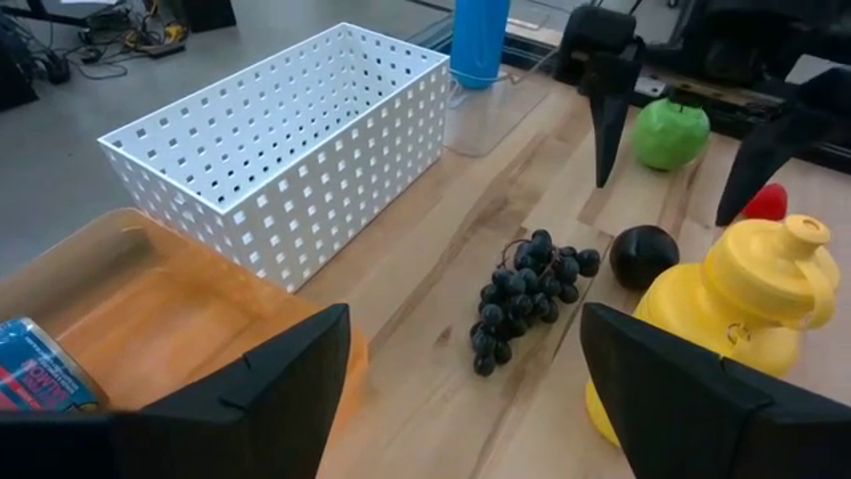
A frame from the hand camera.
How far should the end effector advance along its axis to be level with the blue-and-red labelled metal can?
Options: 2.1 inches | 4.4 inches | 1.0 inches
4.4 inches
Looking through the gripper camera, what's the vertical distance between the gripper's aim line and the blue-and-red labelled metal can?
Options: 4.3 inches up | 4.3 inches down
4.3 inches down
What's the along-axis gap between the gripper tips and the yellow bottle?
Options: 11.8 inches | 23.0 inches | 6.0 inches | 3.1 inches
3.1 inches
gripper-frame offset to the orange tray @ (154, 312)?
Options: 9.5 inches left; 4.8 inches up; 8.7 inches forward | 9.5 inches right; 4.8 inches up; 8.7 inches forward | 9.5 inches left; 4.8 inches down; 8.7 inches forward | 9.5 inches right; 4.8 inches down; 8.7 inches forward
9.5 inches left; 4.8 inches down; 8.7 inches forward
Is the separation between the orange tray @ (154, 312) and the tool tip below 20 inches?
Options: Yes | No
Yes
